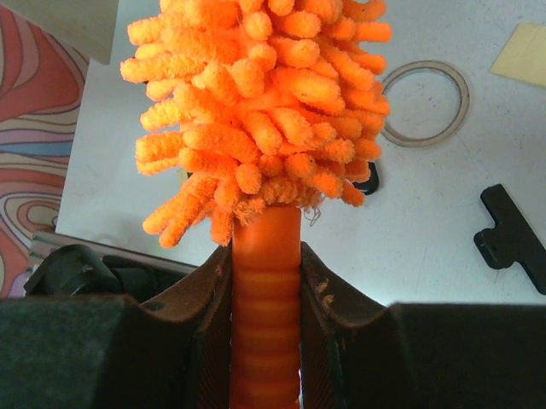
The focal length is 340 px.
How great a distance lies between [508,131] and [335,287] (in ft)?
1.028

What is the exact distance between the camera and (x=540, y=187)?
29.5cm

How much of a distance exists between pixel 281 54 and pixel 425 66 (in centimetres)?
31.3

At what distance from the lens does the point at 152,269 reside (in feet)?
1.556

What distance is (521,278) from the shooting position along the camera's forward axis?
11.53 inches

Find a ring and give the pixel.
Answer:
[425, 102]

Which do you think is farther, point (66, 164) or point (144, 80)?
point (66, 164)

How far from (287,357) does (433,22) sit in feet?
1.268

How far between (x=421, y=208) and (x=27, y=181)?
66.1 cm

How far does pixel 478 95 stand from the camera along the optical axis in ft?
1.074

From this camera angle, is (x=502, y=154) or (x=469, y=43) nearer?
(x=502, y=154)

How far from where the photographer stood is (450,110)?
33.7cm

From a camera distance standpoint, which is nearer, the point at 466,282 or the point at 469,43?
the point at 466,282

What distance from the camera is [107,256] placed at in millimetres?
517

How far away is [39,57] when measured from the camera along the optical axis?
2.013 ft

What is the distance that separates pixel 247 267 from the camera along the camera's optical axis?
0.363 ft

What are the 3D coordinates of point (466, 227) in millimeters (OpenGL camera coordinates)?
(183, -19, -317)

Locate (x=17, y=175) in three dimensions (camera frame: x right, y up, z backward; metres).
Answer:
(-0.456, 0.058, -0.600)
